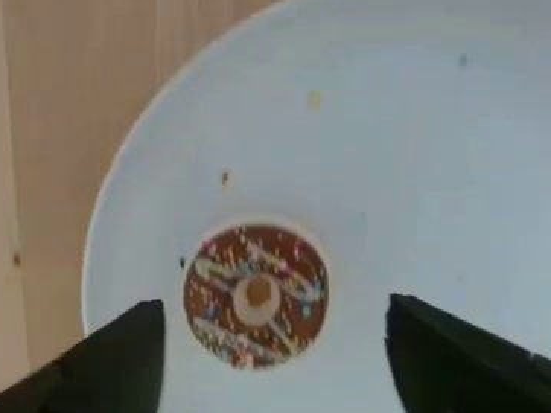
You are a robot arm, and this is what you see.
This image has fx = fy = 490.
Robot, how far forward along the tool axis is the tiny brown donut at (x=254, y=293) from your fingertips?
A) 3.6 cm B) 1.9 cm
A) 3.6 cm
